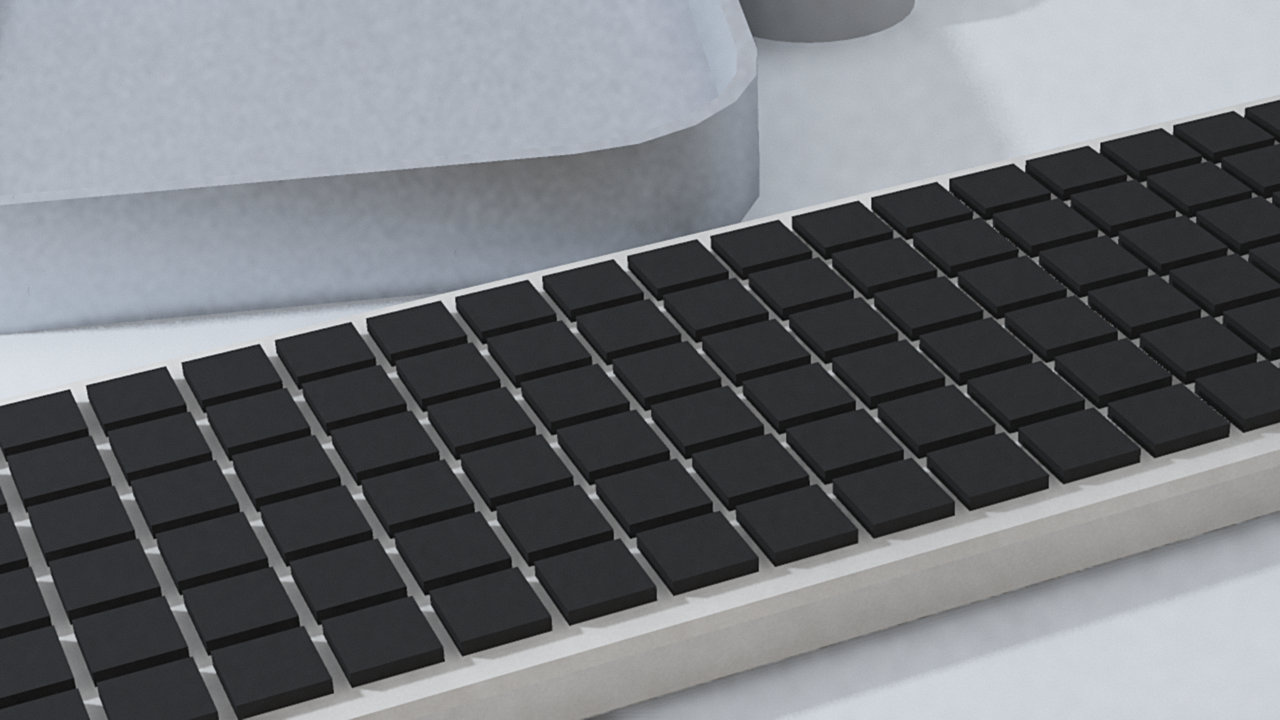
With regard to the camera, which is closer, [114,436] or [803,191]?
[114,436]

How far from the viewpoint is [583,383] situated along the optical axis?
490 mm

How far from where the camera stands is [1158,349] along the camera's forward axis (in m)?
0.492

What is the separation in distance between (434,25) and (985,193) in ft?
0.620

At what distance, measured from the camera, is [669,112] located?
626mm

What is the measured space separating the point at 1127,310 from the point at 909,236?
55 mm

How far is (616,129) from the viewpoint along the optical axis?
2.031 ft

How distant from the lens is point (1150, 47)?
0.654m

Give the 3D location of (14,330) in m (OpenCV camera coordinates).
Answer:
(-0.134, -0.006, 0.552)

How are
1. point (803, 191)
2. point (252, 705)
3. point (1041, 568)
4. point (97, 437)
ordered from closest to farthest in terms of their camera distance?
point (252, 705), point (1041, 568), point (97, 437), point (803, 191)

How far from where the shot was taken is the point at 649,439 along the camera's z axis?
47.2 centimetres

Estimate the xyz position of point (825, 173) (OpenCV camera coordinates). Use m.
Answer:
(0.043, -0.044, 0.601)

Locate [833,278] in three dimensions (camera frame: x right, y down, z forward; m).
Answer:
(0.039, -0.017, 0.522)

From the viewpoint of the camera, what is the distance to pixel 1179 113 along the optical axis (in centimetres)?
62.0

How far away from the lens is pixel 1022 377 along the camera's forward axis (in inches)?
19.09

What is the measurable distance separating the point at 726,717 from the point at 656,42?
0.275m

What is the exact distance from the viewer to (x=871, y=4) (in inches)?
26.17

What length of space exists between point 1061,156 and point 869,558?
0.156m

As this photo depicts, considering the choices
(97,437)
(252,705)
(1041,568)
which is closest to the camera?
(252,705)

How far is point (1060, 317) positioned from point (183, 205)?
184mm

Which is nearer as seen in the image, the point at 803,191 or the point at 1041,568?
the point at 1041,568

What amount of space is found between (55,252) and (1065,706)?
24.1cm
